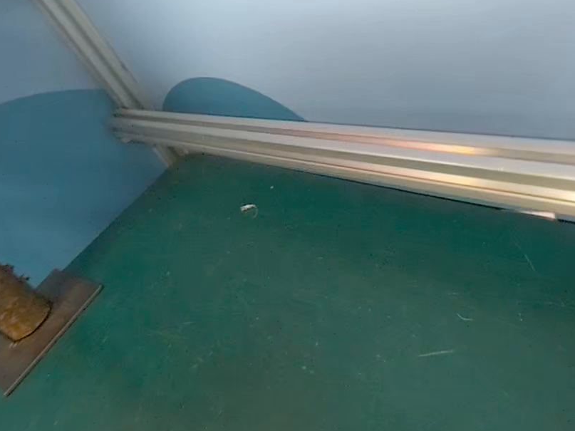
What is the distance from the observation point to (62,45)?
0.76 metres

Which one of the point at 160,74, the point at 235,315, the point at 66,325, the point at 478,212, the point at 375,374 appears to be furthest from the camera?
the point at 160,74

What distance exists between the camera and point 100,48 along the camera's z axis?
0.76 metres

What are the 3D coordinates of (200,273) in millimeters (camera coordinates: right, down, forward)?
(-94, 63, 561)

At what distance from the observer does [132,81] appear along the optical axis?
2.590 feet

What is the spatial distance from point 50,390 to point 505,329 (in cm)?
47.8

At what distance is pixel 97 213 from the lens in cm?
80.6

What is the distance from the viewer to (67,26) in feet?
2.43

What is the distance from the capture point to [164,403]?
1.428 ft

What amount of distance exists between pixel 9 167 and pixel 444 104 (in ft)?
2.02

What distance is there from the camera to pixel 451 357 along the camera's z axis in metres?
0.31

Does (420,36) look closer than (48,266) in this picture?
Yes

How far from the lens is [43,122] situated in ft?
2.48

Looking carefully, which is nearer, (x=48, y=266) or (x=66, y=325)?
(x=66, y=325)

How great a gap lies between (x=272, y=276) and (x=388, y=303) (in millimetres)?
144

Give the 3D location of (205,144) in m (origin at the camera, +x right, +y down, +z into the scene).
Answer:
(-0.096, -0.079, 0.633)

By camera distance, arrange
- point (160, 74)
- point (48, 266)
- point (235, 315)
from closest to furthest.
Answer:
point (235, 315) < point (160, 74) < point (48, 266)

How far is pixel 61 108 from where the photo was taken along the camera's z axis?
768mm

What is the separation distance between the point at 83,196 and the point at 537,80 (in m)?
0.68

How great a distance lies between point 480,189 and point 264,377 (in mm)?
221

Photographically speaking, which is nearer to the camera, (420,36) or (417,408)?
(417,408)

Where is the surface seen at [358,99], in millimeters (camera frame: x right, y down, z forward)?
(70, -100, 460)

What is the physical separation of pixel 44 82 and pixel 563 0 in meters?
0.69
